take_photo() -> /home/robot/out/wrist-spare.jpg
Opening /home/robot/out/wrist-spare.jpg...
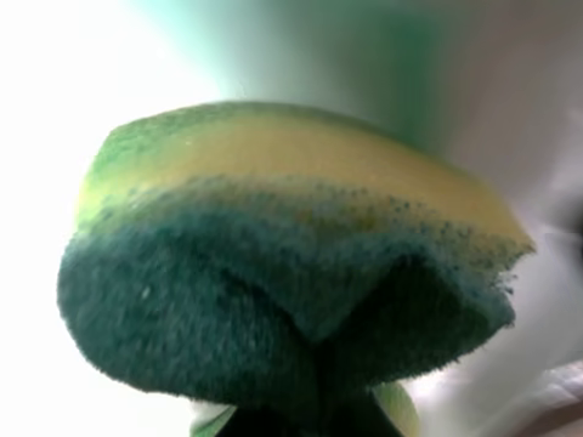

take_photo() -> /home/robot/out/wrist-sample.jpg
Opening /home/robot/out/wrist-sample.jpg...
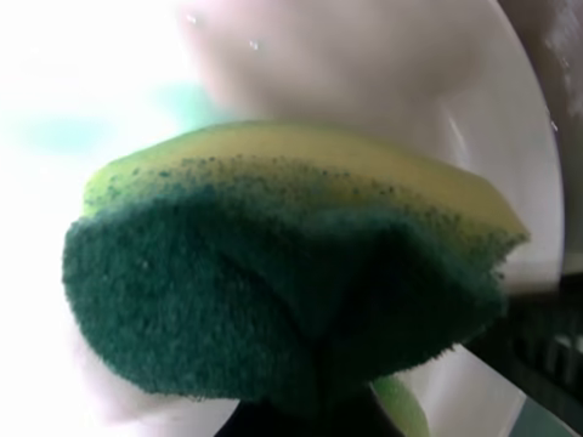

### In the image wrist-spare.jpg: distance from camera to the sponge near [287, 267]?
6.8 cm

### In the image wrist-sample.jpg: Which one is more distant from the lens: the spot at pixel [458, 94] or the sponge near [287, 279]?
the spot at pixel [458, 94]

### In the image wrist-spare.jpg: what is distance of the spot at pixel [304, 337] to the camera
7.3 cm

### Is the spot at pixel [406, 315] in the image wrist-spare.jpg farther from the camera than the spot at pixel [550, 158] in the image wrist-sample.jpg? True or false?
false

